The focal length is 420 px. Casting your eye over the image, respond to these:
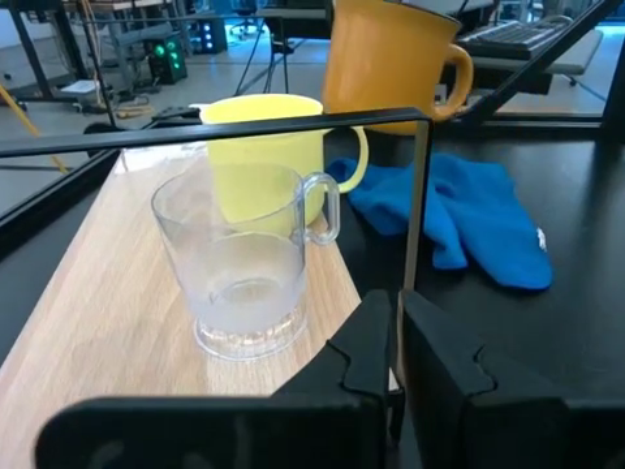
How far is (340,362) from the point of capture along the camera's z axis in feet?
0.219

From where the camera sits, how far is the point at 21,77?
12.713ft

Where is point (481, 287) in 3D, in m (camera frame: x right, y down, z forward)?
(0.139, 0.043, 0.334)

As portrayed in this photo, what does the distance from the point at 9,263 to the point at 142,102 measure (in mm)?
3521

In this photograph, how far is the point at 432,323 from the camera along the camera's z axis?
0.267 ft

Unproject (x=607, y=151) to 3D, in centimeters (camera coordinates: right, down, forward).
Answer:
(41.5, -11.7, 55.1)

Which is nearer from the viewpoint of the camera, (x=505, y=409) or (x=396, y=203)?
(x=505, y=409)

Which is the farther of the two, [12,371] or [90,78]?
[90,78]

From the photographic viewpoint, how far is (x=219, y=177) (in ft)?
0.784

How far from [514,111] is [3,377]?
0.769 m

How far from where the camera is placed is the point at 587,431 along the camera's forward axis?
3.3 cm

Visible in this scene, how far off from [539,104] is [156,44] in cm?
419.0

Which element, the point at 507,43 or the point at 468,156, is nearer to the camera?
the point at 468,156

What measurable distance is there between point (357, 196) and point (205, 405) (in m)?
0.422

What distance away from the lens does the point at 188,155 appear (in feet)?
1.688

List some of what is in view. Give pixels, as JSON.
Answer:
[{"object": "glass cup", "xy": [248, 266]}]

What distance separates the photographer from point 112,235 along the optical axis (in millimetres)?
363

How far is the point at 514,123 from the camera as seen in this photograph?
0.662 m
